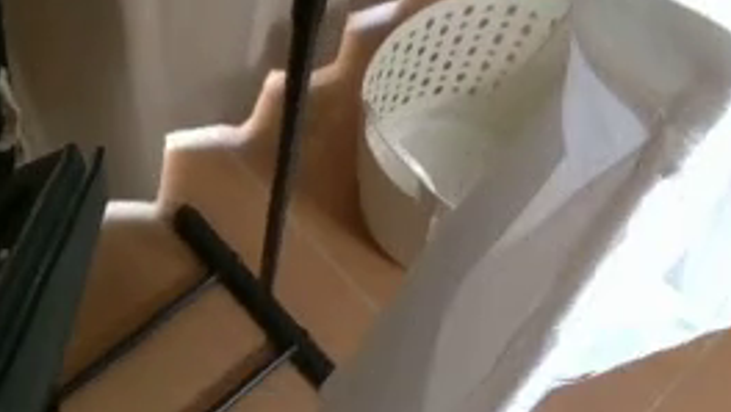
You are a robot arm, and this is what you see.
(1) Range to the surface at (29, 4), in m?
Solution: 0.9 meters.
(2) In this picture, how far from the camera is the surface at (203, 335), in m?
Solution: Depth: 1.4 meters.
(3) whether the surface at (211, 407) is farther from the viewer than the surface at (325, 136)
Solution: no
